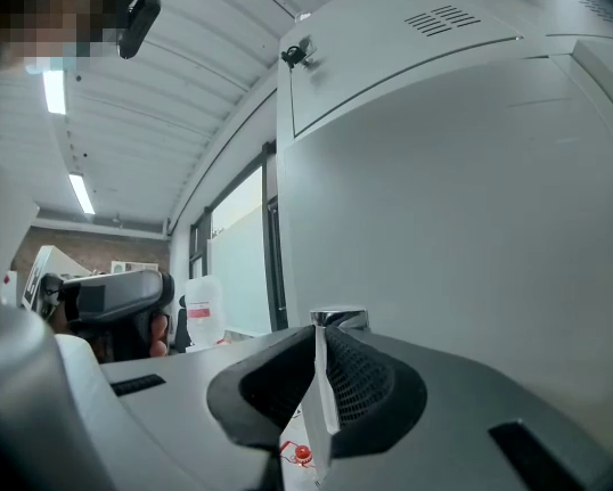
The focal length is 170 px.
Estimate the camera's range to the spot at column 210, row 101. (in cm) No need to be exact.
124 centimeters.
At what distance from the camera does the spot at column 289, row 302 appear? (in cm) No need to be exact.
16 centimeters.
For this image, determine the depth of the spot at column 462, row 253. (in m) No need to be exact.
0.07 meters.
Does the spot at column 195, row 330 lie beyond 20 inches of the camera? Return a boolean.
True
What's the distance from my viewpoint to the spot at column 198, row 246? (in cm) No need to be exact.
292 centimeters.
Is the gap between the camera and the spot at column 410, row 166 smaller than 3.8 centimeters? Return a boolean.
False
